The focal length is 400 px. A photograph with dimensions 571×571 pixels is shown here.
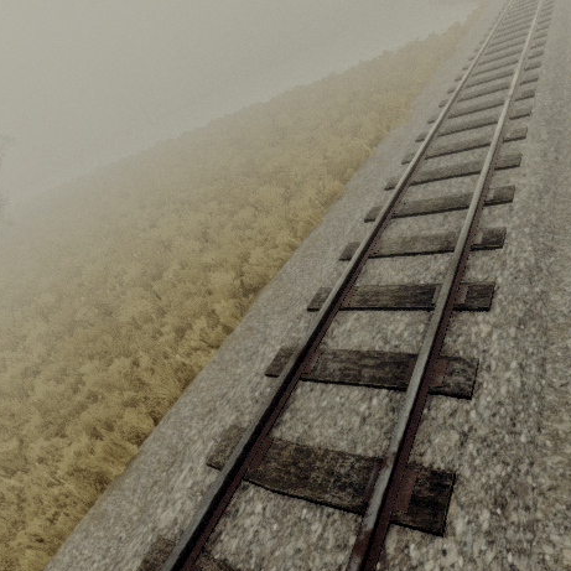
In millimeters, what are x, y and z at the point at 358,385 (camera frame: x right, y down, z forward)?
(802, 1091, 4165)

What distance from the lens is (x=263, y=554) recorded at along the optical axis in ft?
10.5

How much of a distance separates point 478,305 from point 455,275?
52 cm

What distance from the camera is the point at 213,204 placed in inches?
533

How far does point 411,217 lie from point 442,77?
10.7 m

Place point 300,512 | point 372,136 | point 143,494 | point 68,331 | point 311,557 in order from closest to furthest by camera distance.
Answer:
1. point 311,557
2. point 300,512
3. point 143,494
4. point 68,331
5. point 372,136

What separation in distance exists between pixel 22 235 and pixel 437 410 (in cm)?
2559

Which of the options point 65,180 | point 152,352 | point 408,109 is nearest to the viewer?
point 152,352

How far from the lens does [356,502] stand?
312 centimetres

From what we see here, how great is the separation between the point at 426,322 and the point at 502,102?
7.58m

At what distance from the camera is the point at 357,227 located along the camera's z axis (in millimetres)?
7254

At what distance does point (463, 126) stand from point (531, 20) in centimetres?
1088

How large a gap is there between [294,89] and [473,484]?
30.6 metres

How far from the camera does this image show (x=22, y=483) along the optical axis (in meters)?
5.94

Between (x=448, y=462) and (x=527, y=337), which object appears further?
(x=527, y=337)

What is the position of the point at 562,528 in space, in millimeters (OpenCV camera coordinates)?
(1950, 1709, 2492)

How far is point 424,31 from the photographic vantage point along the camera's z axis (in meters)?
33.3

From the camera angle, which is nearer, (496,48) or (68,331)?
(68,331)

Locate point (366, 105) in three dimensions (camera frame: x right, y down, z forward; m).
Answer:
(3.05, -6.59, 14.79)

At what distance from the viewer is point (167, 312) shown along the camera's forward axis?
8.85 metres
